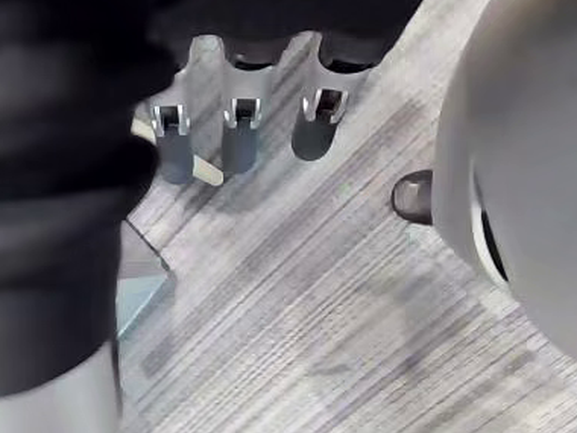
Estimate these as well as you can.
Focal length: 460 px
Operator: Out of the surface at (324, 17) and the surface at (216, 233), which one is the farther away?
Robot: The surface at (216, 233)
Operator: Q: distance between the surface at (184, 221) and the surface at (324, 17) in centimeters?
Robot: 58.5 cm
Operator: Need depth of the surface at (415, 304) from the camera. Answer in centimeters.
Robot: 57.5 cm
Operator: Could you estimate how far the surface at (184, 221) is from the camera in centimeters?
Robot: 64.1 cm
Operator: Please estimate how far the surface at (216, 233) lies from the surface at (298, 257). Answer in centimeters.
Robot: 11.9 cm
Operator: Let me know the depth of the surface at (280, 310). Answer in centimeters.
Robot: 61.0 cm
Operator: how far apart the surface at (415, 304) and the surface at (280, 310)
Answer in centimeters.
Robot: 16.6 cm
